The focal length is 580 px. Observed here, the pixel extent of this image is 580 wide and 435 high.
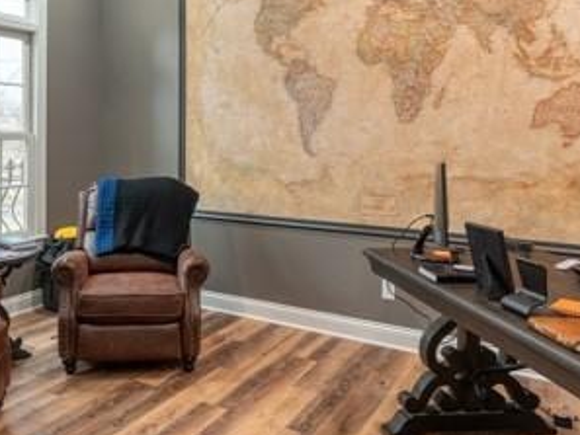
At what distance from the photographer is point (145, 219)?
357cm

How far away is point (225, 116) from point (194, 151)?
372 mm

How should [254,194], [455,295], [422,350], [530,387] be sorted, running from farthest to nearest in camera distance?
[254,194], [530,387], [422,350], [455,295]

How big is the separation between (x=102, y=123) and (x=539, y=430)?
3.53 meters

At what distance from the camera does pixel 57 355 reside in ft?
10.7

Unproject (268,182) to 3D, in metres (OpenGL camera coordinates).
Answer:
(-0.16, 0.25, -3.99)

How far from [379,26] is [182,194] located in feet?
5.25

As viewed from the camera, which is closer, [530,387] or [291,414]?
[291,414]

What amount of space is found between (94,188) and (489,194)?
2351 mm

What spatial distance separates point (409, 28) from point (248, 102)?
1138 millimetres

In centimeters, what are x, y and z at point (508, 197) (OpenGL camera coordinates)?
(116, 12, -342)

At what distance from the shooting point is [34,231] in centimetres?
405

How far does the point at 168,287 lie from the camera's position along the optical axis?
3192 mm

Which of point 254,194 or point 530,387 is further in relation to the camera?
point 254,194

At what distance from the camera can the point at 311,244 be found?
3.93 meters

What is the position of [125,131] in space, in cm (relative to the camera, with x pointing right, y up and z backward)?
(-132, 69, -445)

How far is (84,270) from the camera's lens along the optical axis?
324 cm

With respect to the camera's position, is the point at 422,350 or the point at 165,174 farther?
the point at 165,174

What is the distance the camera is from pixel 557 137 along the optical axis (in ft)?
10.8

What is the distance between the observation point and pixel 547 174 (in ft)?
10.9

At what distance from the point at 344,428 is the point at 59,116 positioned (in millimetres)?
2958

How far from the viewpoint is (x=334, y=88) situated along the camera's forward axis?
3716mm

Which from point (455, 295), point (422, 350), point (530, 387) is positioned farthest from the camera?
point (530, 387)
